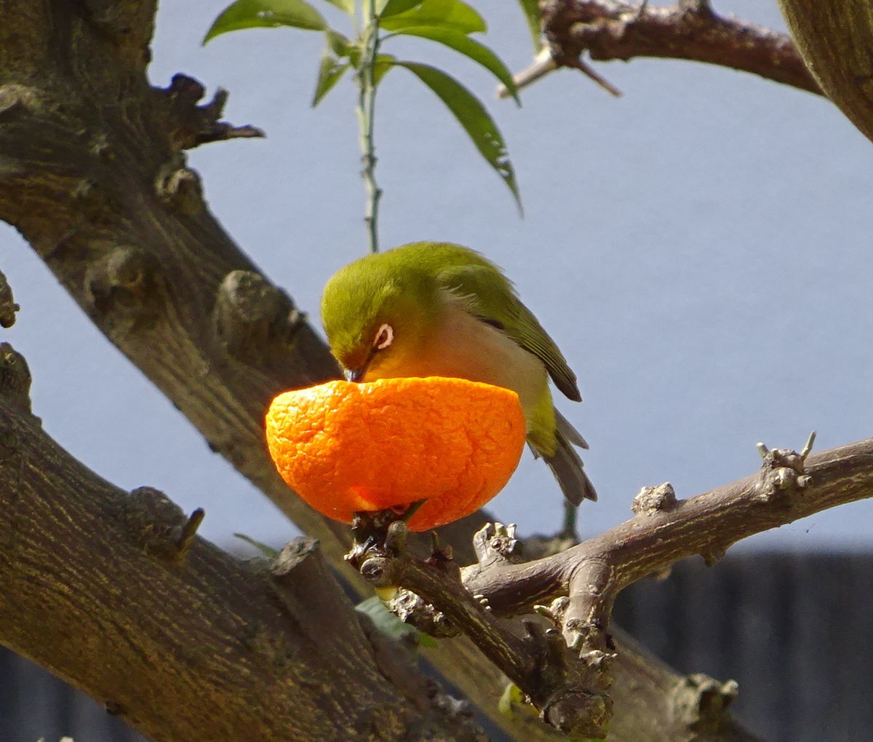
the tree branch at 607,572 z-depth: 19.2 inches
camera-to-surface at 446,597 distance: 16.8 inches
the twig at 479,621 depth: 16.9 inches
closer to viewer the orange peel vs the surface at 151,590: the orange peel
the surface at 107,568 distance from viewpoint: 22.0 inches
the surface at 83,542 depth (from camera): 21.9 inches
